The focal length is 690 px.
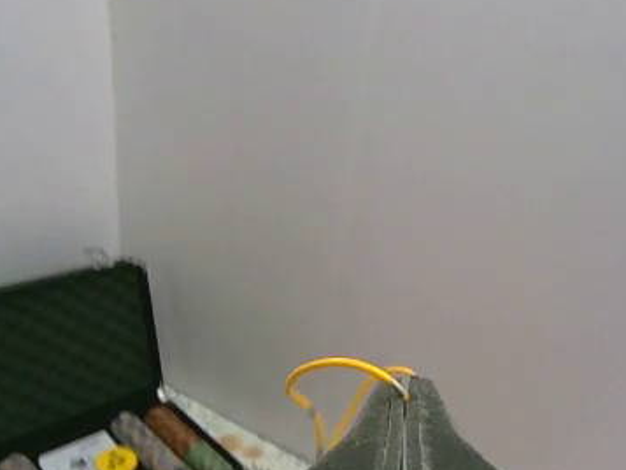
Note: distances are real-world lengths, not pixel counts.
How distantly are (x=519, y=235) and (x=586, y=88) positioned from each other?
158 mm

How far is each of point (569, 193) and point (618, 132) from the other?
7.3 cm

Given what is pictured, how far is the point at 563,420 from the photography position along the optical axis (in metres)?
0.710

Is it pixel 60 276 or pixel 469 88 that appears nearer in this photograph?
pixel 469 88

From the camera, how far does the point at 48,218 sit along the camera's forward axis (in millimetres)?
981

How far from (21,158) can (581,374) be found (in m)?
0.722

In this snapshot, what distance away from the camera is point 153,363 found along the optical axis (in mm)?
1026

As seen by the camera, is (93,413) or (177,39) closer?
(177,39)

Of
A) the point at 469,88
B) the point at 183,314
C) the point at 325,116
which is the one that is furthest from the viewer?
the point at 183,314

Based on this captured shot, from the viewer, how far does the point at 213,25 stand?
0.848 metres

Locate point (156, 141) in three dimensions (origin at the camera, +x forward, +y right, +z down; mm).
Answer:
(963, -202, -121)

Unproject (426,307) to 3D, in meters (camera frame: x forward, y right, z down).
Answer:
(0.772, 0.130, 0.083)

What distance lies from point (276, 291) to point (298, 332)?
0.060m

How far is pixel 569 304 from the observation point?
2.202 feet

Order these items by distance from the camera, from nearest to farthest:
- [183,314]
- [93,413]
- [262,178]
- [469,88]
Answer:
[469,88]
[262,178]
[93,413]
[183,314]

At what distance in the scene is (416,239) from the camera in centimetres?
75.7

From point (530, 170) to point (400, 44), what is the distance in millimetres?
182

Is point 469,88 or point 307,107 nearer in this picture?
point 469,88

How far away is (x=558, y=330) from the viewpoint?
68.6 centimetres

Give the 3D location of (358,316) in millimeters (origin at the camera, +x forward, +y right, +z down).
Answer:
(837, 56, 100)

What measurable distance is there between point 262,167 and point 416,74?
0.242 m

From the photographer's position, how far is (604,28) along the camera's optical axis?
22.91 inches

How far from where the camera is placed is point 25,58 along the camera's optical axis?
35.02 inches
